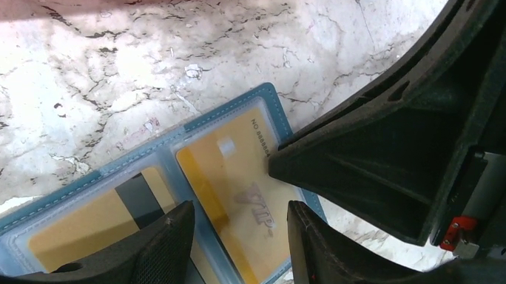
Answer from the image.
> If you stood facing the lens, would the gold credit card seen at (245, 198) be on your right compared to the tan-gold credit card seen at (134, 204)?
no
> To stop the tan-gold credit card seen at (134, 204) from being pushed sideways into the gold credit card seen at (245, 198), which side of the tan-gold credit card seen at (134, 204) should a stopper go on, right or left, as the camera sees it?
right
